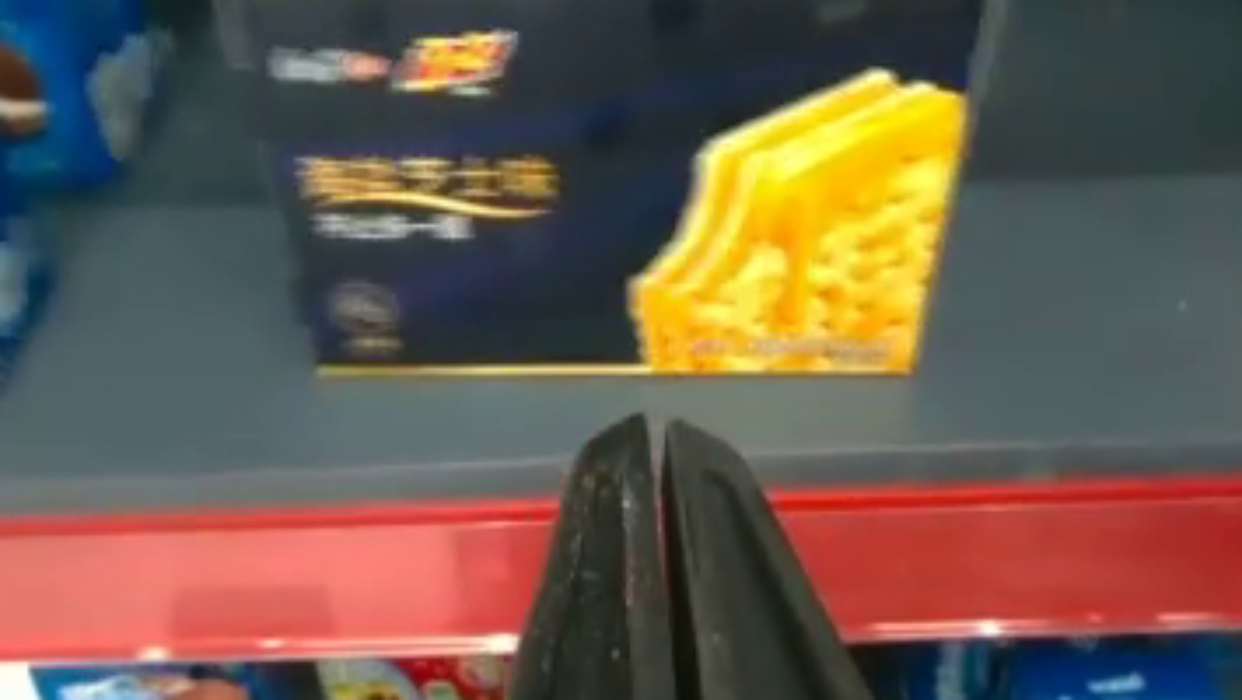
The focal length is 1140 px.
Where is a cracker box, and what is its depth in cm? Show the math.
Location: (673, 40)
Opposite edges: (264, 147), (963, 147)
Apparent span = 963 - 264 = 699 px
Physical span ≈ 14.8 cm
Distance from the camera = focal length * physical span / apparent span = 1140 * 14.8 / 699 = 24.1 cm
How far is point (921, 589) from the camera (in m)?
0.274
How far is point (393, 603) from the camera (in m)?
0.270
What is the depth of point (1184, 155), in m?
0.368
